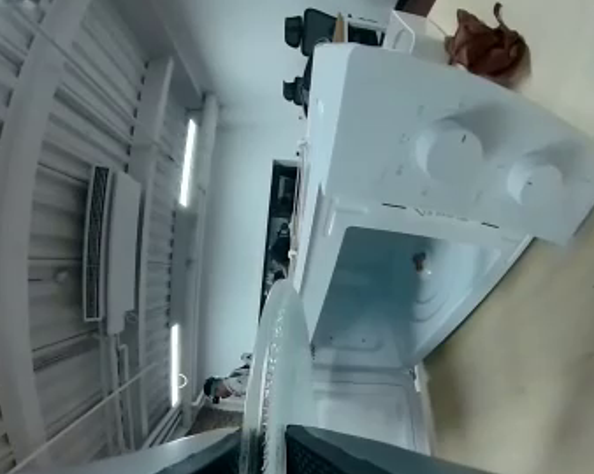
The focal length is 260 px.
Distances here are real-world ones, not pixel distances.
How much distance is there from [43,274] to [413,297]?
258.7cm

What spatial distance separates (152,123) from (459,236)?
3.629 meters

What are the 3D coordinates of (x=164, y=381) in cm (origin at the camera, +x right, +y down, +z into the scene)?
(-229.2, 242.4, 374.8)

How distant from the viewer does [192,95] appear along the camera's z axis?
13.027 feet

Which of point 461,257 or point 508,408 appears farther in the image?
point 461,257

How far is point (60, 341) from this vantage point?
5.709ft

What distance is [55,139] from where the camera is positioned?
1.748 metres

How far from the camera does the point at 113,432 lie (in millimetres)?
2094

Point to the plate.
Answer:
[271, 381]

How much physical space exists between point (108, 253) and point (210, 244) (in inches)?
89.84

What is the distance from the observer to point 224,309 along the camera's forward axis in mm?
4349

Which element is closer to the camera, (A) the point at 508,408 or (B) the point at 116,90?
(A) the point at 508,408

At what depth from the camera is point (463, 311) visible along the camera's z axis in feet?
1.041

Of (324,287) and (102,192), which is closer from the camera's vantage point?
(324,287)

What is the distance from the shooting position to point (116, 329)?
7.299 feet

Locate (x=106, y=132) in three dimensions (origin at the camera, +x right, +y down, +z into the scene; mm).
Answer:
(-1991, -1227, 2462)

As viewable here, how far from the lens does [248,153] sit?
4.635m

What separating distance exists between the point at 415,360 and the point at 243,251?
420.8cm
